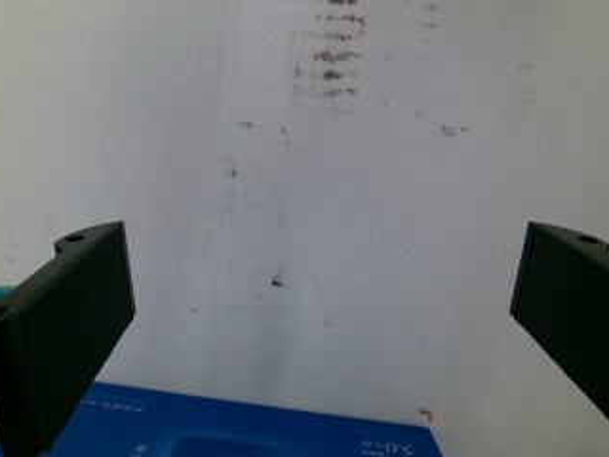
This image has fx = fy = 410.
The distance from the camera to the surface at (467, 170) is 0.264 m.
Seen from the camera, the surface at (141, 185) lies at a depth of 0.261 m.
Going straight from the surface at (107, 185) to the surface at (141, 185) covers 0.022 m.
